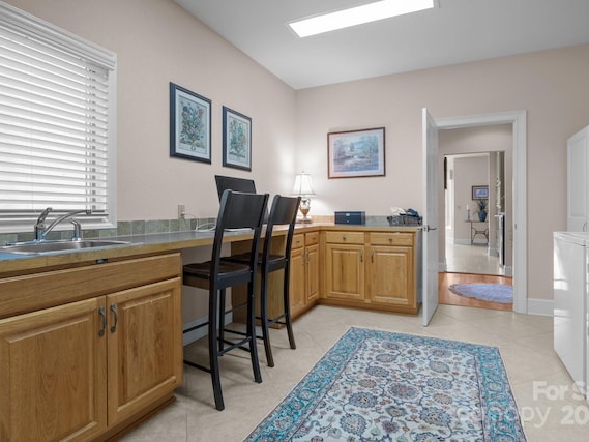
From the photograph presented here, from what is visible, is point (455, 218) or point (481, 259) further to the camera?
point (455, 218)

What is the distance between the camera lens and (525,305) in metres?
3.38

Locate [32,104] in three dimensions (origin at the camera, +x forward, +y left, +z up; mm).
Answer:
(1834, 1336, 598)

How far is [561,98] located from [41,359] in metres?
4.29

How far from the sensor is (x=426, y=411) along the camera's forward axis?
68.1 inches

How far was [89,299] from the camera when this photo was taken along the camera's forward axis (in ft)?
4.57

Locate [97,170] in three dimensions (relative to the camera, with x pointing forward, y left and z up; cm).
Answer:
(216, 119, 31)

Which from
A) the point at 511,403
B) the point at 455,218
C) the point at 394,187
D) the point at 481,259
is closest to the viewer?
the point at 511,403

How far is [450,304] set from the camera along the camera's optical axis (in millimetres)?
3687

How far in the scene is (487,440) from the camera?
4.91 ft

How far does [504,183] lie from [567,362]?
4717mm

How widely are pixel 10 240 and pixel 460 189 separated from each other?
9.74 meters

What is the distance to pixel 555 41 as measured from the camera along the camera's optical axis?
312cm

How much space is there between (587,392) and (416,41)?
295 centimetres

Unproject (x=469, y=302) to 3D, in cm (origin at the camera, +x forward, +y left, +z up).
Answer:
(374, -193, -90)

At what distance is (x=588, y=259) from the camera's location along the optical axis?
173cm

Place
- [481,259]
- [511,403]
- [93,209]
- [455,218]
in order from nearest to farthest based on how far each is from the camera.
[511,403], [93,209], [481,259], [455,218]

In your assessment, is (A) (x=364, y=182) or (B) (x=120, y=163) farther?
(A) (x=364, y=182)

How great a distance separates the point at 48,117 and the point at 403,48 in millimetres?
2952

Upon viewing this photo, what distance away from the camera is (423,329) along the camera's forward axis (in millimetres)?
2927

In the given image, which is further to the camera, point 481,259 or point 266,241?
point 481,259

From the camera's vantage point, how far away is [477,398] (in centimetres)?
184

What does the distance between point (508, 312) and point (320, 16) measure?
129 inches
